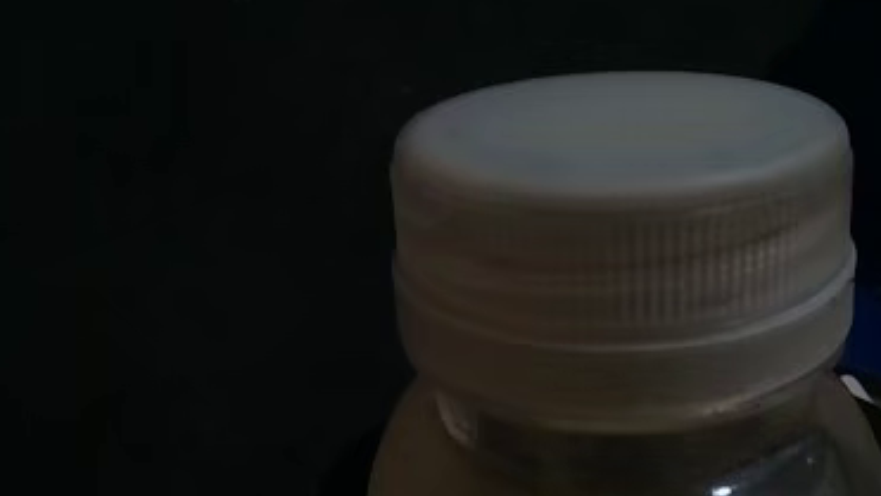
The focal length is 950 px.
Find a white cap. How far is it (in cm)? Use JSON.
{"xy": [623, 252], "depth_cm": 6.1}
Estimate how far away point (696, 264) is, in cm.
6.2
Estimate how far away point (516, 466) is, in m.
0.064
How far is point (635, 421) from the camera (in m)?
0.062
